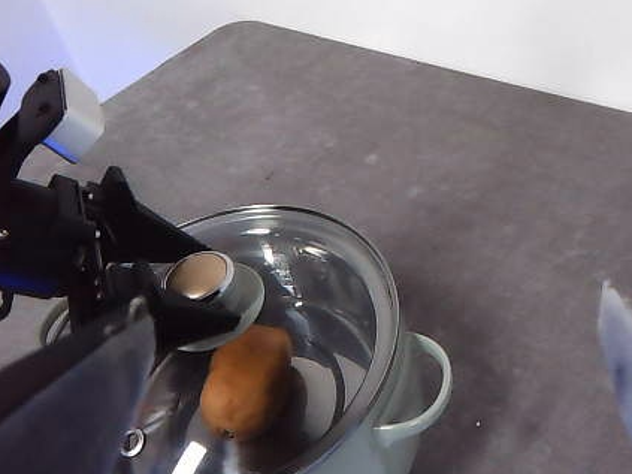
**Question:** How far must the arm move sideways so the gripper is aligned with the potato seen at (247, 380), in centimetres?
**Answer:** Left by 9 cm

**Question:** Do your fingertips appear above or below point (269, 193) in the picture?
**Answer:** Below

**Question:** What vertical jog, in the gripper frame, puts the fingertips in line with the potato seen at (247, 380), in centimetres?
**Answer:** Down by 22 cm

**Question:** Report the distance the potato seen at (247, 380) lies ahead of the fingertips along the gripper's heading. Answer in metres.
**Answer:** 0.27 m

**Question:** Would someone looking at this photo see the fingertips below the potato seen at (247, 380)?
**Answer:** No

